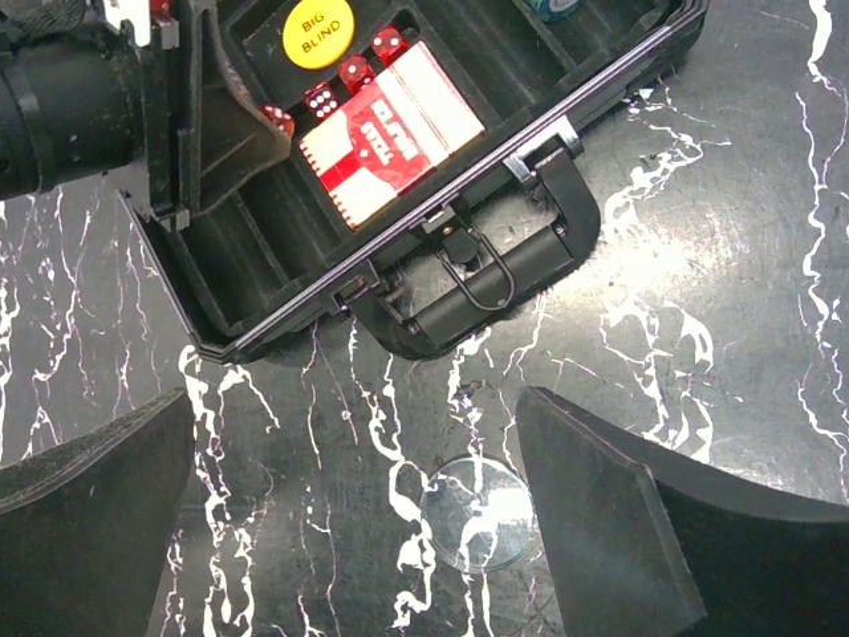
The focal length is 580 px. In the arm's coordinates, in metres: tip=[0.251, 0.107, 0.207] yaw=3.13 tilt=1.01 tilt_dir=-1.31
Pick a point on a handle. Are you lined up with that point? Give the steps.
Handle: at (419, 337)
Where the gripper would land if it went straight down: (487, 381)
Error right in the image ≈ -0.033 m
Error up in the image ≈ 0.026 m
Image right, in the arm's axes = (cos(yaw), sin(yaw)) = (cos(3.13), sin(3.13)) = (-1.000, 0.012)
Image up, in the arm's axes = (-sin(yaw), cos(yaw)) = (-0.012, -1.000)
Move = error right · image right + error up · image up = -0.033 · (-1.000, 0.012) + 0.026 · (-0.012, -1.000) = (0.033, -0.026) m
Goal = tip + move = (0.251, 0.107) + (0.033, -0.026) = (0.284, 0.081) m
Distance to move = √(0.033² + (-0.026)²) = 0.042 m
Lined up (within 0.02 m)? 0.042 ≥ 0.02, so no
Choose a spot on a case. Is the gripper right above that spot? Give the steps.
Case: at (267, 264)
Where the gripper would land if it went straight down: (487, 381)
Error right in the image ≈ -0.134 m
Error up in the image ≈ 0.073 m
Image right, in the arm's axes = (cos(yaw), sin(yaw)) = (cos(3.13), sin(3.13)) = (-1.000, 0.012)
Image up, in the arm's axes = (-sin(yaw), cos(yaw)) = (-0.012, -1.000)
Move = error right · image right + error up · image up = -0.134 · (-1.000, 0.012) + 0.073 · (-0.012, -1.000) = (0.133, -0.075) m
Goal = tip + move = (0.251, 0.107) + (0.133, -0.075) = (0.384, 0.032) m
Distance to move = √(0.133² + (-0.075)²) = 0.153 m
Lined up (within 0.02 m)? 0.153 ≥ 0.02, so no
